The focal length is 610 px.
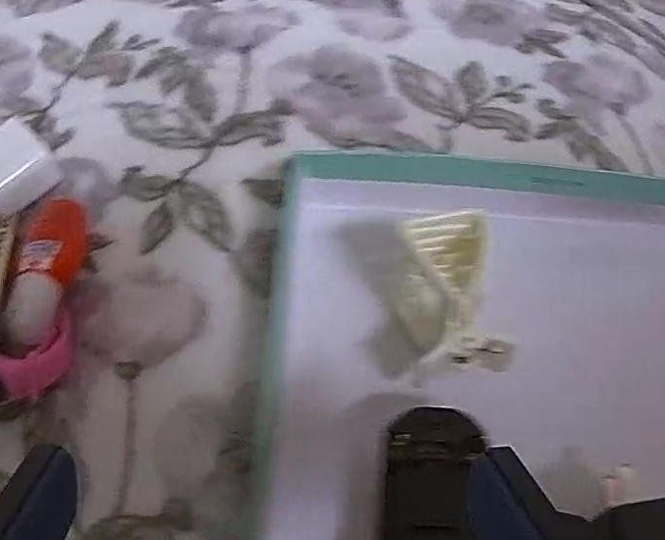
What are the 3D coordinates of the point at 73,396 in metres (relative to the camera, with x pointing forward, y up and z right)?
(0.212, -0.048, -0.098)

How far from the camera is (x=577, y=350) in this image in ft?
0.737

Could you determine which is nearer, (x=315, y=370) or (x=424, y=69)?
(x=315, y=370)

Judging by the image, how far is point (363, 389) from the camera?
21.5 cm

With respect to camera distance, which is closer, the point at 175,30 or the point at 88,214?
the point at 88,214

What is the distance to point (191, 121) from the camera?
29.1cm

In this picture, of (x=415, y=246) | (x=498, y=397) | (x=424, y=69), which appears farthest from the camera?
(x=424, y=69)

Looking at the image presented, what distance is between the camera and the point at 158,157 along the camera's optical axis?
0.912 ft

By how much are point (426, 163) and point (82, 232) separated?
145 mm

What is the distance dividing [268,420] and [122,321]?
0.269 ft

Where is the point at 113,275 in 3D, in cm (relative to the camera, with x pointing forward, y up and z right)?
(24.2, -0.2, -9.2)

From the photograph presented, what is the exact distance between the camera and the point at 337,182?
0.817ft

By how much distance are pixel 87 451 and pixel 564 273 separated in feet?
0.665

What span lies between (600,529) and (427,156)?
154 mm

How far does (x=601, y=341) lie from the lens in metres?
0.227

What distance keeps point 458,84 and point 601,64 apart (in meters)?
0.101

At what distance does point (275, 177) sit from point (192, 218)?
0.042 metres

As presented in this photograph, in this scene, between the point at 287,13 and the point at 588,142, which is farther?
the point at 287,13

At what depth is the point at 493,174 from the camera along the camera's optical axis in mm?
244

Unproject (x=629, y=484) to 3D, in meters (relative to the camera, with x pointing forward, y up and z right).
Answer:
(0.191, -0.076, 0.109)

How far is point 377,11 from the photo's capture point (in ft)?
1.127

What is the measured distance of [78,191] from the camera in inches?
10.49

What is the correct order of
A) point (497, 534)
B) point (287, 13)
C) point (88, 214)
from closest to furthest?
point (497, 534), point (88, 214), point (287, 13)
